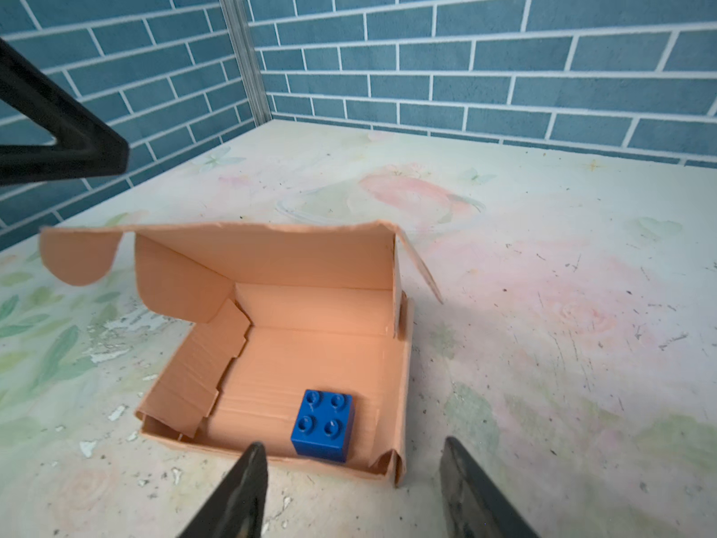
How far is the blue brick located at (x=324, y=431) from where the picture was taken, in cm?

17.2cm

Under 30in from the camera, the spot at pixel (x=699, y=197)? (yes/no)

yes

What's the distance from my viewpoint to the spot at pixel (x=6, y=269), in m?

0.387m

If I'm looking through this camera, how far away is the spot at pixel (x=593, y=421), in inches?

7.4in

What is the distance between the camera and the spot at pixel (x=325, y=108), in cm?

67.5cm

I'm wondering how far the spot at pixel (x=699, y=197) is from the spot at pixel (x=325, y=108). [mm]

608mm

